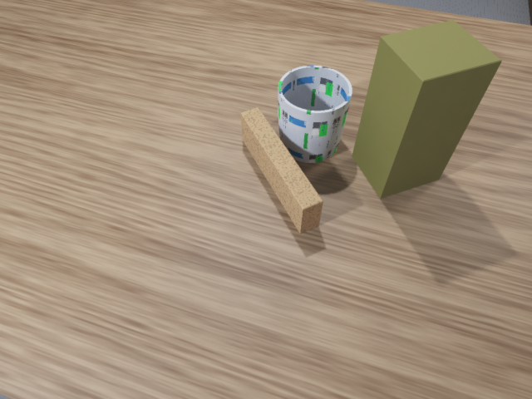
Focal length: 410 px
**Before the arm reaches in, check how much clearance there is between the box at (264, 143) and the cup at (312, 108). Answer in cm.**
1.2 cm

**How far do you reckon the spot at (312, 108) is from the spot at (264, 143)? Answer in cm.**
10.4 cm

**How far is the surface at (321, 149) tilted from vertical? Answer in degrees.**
5 degrees

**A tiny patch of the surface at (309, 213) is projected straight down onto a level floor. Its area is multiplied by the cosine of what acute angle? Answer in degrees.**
90 degrees

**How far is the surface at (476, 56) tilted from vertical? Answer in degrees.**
90 degrees

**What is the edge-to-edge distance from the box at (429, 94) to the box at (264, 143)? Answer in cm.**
7.9 cm

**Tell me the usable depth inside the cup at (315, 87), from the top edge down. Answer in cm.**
7.8 cm

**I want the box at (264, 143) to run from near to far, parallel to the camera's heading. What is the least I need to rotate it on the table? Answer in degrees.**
25 degrees

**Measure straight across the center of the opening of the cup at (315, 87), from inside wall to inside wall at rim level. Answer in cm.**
7.4 cm

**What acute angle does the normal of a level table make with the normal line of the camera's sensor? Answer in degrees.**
36 degrees

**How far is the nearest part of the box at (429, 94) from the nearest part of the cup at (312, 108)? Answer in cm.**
1.6 cm

